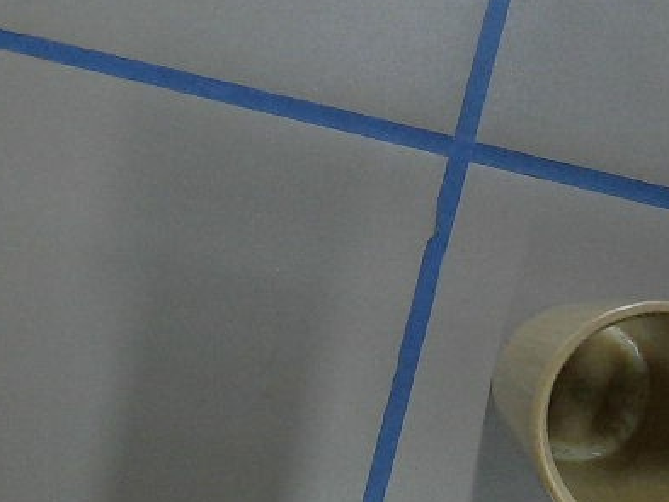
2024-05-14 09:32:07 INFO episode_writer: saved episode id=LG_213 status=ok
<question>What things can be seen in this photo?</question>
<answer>A tan cup and crossing strips of blue tape on a grey surface.</answer>
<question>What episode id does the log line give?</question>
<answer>LG_213</answer>
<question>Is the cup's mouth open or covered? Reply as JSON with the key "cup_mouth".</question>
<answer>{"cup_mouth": "open"}</answer>
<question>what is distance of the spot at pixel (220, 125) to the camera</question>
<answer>15.4 inches</answer>
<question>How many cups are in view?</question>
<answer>Just one</answer>
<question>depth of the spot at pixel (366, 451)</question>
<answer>14.7 inches</answer>
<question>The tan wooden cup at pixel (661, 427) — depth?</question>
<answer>13.5 inches</answer>
